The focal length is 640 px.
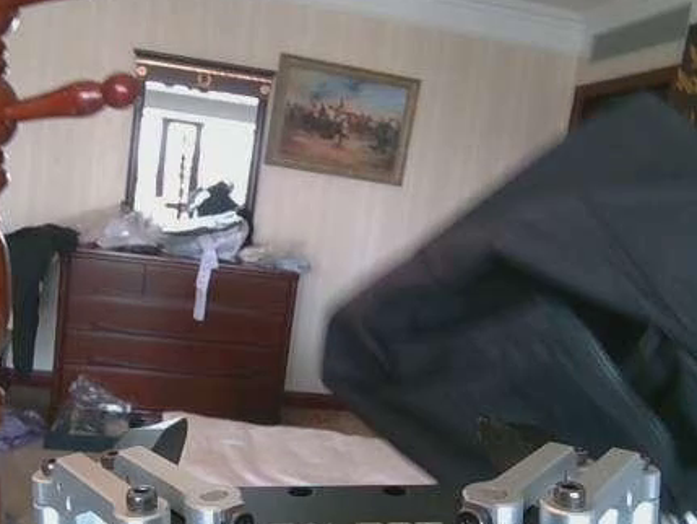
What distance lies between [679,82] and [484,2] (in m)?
1.21

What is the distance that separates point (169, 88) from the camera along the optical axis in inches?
133.01

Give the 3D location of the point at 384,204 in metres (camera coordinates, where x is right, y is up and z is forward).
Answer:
(0.201, 0.332, 3.780)

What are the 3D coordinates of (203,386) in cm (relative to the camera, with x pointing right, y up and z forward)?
(-73.0, -62.8, 317.2)

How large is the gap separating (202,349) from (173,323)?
0.20 meters

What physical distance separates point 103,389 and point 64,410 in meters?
0.22

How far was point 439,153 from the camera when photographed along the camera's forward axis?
381.8 cm

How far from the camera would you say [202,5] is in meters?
3.41

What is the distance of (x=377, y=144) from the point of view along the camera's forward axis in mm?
3722

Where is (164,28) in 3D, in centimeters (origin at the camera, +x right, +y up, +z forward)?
(-97.7, 123.7, 337.7)

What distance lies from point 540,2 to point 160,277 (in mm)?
2633

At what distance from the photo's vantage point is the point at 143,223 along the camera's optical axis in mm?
3108

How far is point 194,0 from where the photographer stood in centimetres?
339.5

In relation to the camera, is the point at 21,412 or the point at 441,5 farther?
the point at 441,5

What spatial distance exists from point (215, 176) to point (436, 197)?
1.29 m

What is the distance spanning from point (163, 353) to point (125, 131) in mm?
1213

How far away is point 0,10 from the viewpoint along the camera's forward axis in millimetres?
517

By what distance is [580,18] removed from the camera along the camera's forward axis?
3.90m

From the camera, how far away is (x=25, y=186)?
3.29 meters
